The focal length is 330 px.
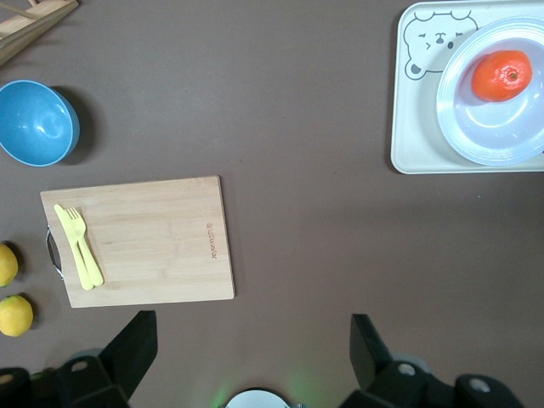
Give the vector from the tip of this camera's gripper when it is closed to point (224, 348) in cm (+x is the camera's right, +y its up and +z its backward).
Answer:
(-9.2, -22.9, -51.2)

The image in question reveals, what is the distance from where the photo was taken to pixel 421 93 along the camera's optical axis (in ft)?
1.777

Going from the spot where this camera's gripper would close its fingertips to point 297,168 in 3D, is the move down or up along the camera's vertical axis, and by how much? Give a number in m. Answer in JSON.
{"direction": "up", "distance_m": 0.131}

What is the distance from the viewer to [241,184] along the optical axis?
591 mm

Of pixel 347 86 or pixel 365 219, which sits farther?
pixel 365 219

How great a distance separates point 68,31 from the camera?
537 mm

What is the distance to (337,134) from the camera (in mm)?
565

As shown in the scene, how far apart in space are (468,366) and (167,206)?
67.8cm

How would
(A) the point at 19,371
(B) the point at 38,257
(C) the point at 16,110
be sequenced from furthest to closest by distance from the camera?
(B) the point at 38,257, (C) the point at 16,110, (A) the point at 19,371

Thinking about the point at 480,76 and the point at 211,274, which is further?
the point at 211,274

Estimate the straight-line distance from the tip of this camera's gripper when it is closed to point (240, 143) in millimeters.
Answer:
447

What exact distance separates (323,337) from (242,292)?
0.618 ft

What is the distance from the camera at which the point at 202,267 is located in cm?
62.0

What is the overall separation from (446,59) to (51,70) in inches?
25.91

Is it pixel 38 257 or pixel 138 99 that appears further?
pixel 38 257

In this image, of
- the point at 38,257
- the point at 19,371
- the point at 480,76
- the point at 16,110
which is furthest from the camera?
the point at 38,257

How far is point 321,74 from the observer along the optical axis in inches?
21.30

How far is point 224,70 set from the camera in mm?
544

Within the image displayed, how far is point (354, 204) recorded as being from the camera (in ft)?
1.945

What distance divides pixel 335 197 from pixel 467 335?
15.42 inches

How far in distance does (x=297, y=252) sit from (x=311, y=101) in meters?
0.272

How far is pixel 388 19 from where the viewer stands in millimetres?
518

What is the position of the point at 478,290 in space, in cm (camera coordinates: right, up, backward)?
(39.0, -15.8, -62.4)

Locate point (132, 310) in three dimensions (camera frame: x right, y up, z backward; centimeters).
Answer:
(-28.8, -20.8, -66.2)

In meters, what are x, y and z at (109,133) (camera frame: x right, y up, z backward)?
(-0.291, 0.131, -0.576)

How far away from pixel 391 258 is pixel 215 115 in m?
0.412

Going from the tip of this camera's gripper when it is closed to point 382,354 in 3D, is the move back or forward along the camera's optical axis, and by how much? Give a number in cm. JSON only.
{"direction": "back", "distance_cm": 4.7}
